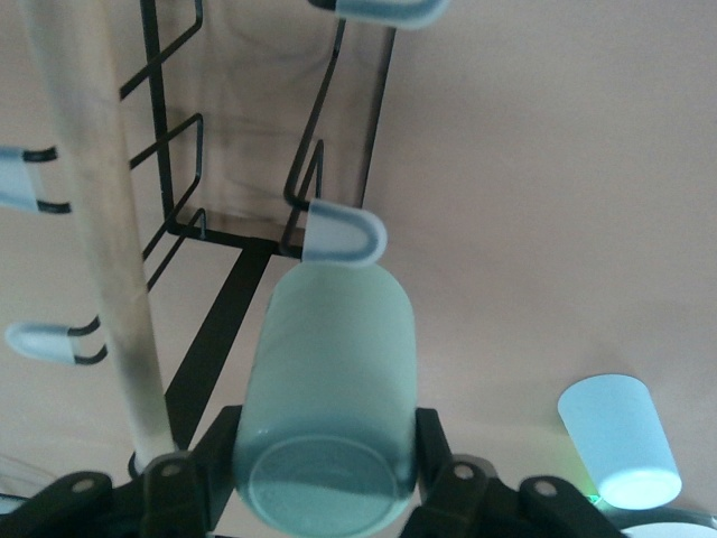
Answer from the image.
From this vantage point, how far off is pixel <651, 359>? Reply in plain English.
Roughly 35.3 centimeters.
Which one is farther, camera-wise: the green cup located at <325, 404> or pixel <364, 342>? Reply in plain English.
Pixel <364, 342> sits farther back.
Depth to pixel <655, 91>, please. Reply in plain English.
Estimated at 23.5 centimeters.
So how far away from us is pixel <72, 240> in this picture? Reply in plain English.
Estimated at 32.6 centimeters.
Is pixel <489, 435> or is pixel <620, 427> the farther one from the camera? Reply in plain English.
Pixel <489, 435> is deeper.
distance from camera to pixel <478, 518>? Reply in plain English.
Depth: 10.0 centimeters.
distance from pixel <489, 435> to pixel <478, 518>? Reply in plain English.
36.5 centimeters or so.
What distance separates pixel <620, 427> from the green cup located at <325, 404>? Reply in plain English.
roughly 31.4 centimeters
